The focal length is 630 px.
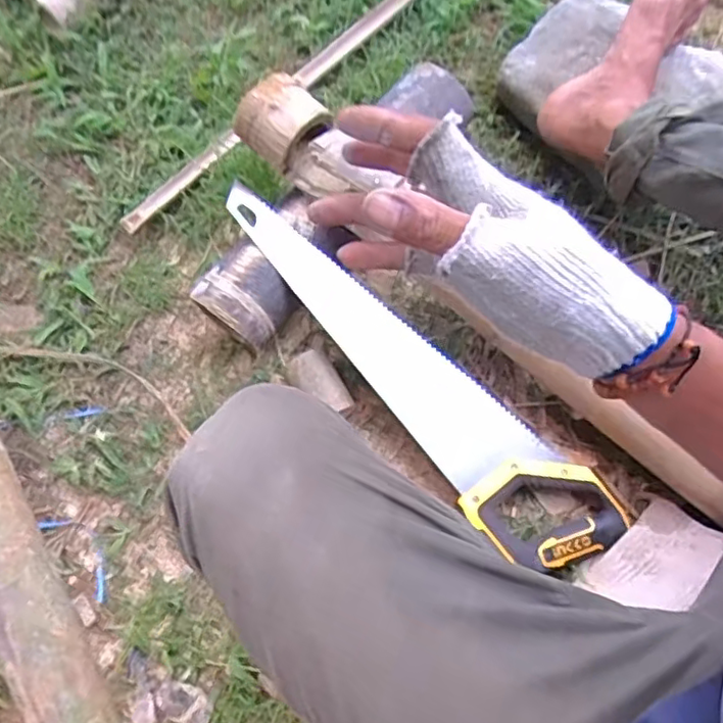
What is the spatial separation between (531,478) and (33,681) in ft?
1.613

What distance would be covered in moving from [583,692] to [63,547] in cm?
60.7

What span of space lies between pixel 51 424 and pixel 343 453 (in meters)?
0.537

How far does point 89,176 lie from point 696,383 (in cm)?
86.0

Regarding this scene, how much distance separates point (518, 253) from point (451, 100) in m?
0.614

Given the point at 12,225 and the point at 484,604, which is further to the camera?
the point at 12,225

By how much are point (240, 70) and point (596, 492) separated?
766mm

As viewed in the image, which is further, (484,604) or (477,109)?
(477,109)

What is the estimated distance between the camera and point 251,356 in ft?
2.646

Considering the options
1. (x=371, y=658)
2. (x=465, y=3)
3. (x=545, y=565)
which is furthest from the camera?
(x=465, y=3)

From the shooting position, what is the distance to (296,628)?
1.167ft

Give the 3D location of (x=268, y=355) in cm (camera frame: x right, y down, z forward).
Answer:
(-11.7, -0.7, 79.3)

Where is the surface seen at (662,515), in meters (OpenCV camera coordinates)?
(0.317, 0.162, 0.667)

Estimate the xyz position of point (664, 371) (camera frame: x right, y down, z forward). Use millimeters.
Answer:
(148, 5, 309)

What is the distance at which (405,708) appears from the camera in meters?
0.350

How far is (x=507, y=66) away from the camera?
2.793 ft

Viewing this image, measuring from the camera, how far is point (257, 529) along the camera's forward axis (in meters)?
0.355

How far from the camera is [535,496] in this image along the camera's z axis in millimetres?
706

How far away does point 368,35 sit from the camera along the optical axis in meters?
0.928

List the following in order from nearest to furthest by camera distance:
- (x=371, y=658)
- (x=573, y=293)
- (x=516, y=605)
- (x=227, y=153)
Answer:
(x=573, y=293) < (x=371, y=658) < (x=516, y=605) < (x=227, y=153)

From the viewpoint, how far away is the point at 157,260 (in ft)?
2.829

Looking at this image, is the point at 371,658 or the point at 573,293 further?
the point at 371,658

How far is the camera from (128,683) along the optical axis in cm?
68.6
